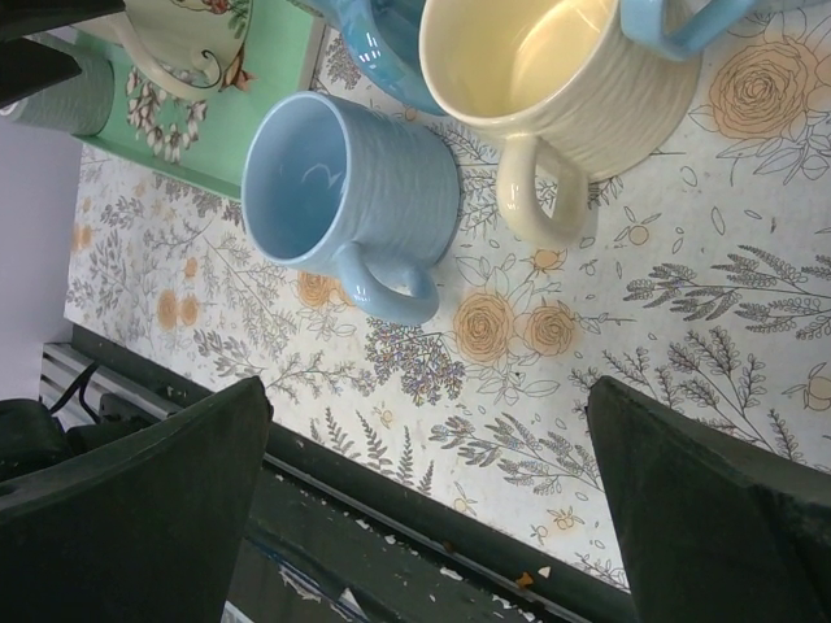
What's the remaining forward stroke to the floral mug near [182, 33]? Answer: 37.2 centimetres
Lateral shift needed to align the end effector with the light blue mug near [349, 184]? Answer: left by 3.7 centimetres
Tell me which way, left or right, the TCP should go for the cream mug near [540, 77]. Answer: right
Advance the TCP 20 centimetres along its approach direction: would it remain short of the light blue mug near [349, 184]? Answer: nope
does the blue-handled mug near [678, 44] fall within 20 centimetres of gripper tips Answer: yep
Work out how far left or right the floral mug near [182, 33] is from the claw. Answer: left by 19.5 centimetres
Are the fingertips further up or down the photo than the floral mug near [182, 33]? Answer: down
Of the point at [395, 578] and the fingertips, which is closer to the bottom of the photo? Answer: the point at [395, 578]
